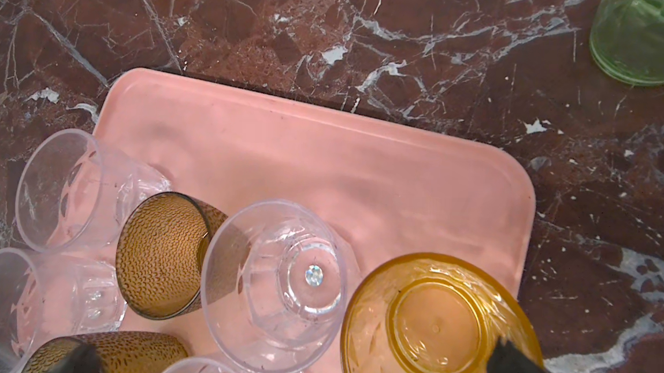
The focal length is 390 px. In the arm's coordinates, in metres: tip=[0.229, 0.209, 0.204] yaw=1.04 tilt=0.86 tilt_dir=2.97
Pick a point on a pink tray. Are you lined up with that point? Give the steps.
Pink tray: pixel (410, 189)
Going straight down, the gripper lands at: (392, 307)
Offset right in the image ≈ 0.018 m
Offset up in the image ≈ 0.073 m
Image right, in the arm's axes = (cos(yaw), sin(yaw)) = (cos(1.04), sin(1.04)) = (0.506, 0.862)
Image up, in the arm's axes = (-sin(yaw), cos(yaw)) = (-0.862, 0.506)
Move = offset right × image right + offset up × image up = 0.018 × (0.506, 0.862) + 0.073 × (-0.862, 0.506) = (-0.054, 0.052) m
Goal = tip + move = (0.229, 0.209) + (-0.054, 0.052) = (0.175, 0.261) m
Length of the move = √((-0.054)² + 0.052²) = 0.075 m
Lined up (within 0.02 m)? 0.075 ≥ 0.02, so no
